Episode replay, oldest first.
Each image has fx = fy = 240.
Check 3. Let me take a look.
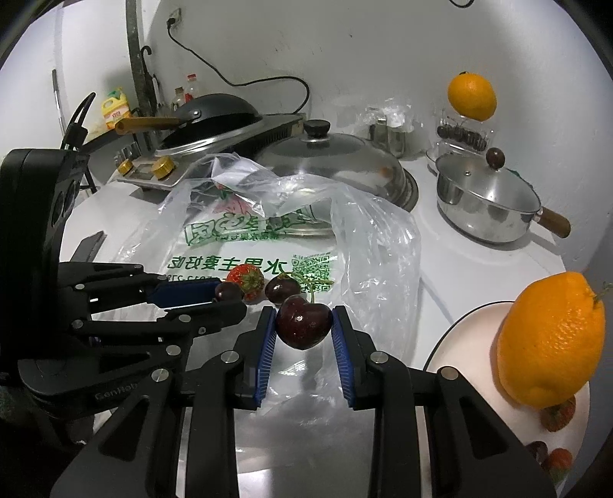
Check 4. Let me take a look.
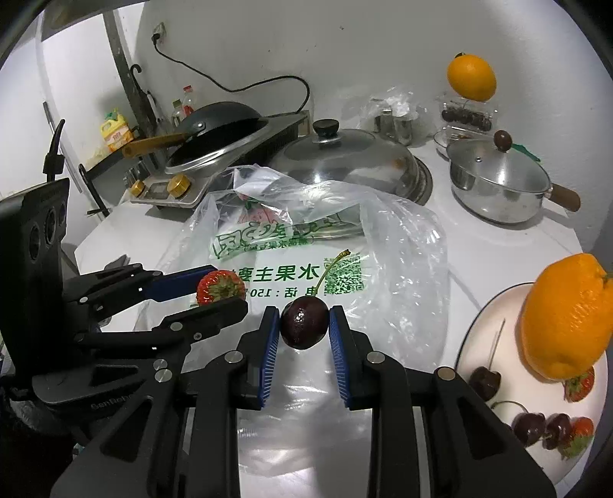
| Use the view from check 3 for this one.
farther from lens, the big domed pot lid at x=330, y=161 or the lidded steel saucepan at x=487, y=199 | the big domed pot lid |
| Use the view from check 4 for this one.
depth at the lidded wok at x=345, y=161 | 31 centimeters |
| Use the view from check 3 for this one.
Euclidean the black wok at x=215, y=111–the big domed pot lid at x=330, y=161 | 37 centimeters |
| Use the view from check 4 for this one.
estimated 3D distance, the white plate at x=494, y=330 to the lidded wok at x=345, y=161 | 27 centimeters |
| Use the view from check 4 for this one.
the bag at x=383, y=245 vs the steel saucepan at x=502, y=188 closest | the bag |
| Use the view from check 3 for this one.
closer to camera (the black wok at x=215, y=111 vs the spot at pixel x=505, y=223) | the spot at pixel x=505, y=223 |
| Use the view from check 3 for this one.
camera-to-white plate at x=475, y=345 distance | 14 centimeters |
